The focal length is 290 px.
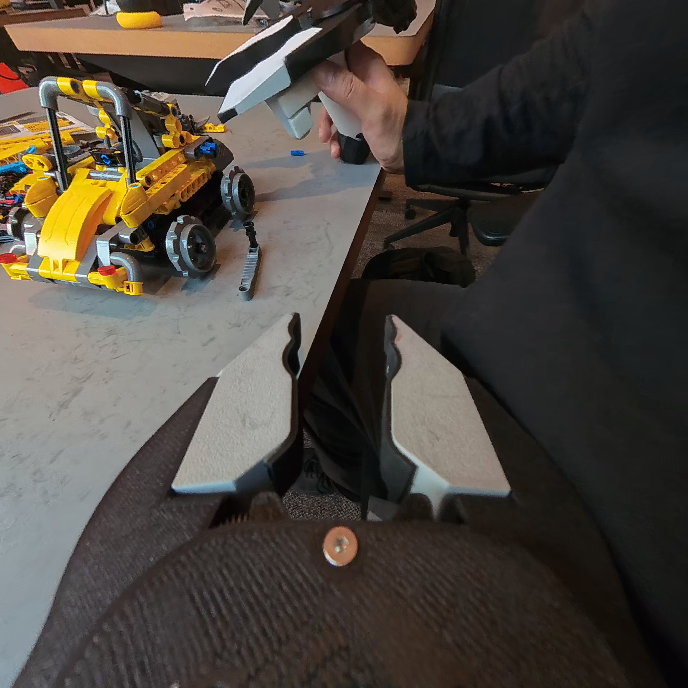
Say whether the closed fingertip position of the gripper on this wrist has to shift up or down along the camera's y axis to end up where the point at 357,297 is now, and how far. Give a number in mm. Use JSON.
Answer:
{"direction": "up", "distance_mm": 44}

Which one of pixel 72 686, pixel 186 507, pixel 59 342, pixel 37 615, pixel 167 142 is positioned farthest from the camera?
pixel 167 142

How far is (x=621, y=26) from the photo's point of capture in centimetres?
12.2

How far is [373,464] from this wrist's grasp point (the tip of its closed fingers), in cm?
27.2

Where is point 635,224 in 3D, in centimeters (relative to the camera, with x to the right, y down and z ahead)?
(11.2, -4.6, 11.1)

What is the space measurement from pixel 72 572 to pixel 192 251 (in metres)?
0.18

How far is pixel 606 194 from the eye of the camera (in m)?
0.12

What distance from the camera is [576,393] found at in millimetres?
107

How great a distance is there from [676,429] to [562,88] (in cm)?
29.8

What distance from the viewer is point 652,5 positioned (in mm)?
110

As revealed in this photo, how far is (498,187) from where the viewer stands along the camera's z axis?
992 mm

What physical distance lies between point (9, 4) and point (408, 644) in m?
2.69

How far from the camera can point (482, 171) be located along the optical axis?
0.30 m

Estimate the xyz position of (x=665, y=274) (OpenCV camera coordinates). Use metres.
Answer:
(0.110, -0.024, 0.099)

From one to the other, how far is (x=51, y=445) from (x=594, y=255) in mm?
253

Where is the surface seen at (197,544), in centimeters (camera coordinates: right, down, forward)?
(-2.5, 3.5, 5.0)

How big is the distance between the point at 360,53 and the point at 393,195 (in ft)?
5.22

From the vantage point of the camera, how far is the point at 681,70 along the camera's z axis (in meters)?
0.10

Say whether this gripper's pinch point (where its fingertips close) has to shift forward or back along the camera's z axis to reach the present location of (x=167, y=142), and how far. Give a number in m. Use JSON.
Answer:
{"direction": "forward", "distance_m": 0.051}

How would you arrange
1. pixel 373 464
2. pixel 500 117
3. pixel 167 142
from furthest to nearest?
pixel 373 464
pixel 500 117
pixel 167 142

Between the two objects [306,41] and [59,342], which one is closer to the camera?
[59,342]

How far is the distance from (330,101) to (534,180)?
921 millimetres

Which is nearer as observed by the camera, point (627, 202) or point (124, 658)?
point (124, 658)

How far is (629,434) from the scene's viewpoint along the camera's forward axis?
0.09 meters

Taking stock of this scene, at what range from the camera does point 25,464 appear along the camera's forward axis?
0.412 ft

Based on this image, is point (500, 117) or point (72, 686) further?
point (500, 117)

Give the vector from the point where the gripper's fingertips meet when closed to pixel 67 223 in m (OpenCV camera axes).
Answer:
(-0.159, -0.055, 0.014)
